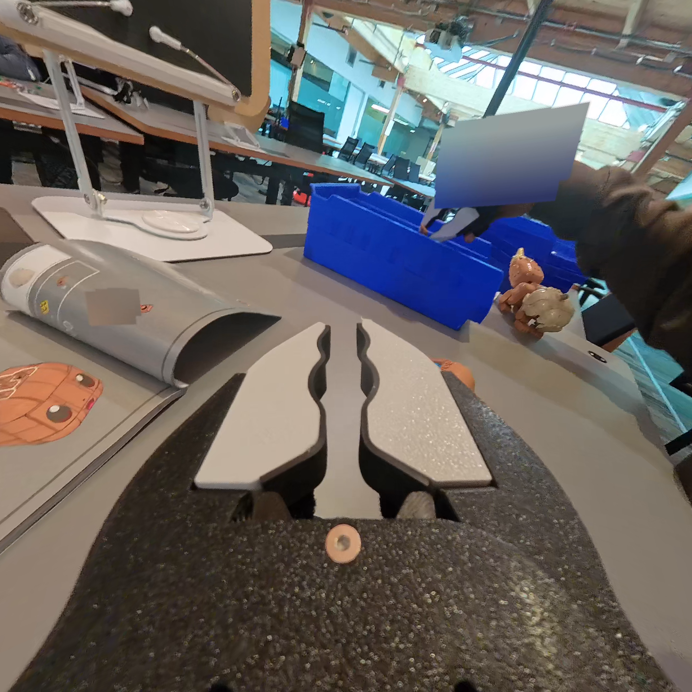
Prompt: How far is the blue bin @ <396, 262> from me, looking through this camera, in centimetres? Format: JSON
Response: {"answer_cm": 40.3}

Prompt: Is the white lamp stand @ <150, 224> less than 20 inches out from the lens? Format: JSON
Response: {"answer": true}

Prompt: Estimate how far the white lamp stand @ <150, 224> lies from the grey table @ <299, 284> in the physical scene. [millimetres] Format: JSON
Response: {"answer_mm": 189}

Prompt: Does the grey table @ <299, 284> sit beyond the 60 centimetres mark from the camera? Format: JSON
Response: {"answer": false}

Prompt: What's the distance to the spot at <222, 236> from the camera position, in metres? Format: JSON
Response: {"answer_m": 0.406}

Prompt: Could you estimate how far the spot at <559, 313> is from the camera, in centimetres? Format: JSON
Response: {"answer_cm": 46.8}

